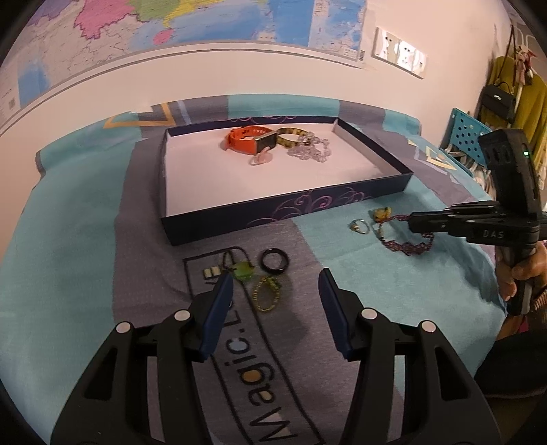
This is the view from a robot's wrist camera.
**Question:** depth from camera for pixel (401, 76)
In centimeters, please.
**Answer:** Depth: 41.3 centimeters.

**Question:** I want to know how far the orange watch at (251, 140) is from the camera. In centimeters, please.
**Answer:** Maybe 24.9 centimeters.

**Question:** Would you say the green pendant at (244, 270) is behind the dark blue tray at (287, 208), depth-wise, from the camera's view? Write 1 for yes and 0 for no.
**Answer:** 0

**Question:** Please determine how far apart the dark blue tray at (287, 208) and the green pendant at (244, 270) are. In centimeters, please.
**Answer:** approx 6.6 centimeters

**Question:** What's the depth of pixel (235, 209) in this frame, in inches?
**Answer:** 6.2 inches from the camera.

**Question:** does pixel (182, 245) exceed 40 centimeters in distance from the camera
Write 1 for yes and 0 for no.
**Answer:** 0

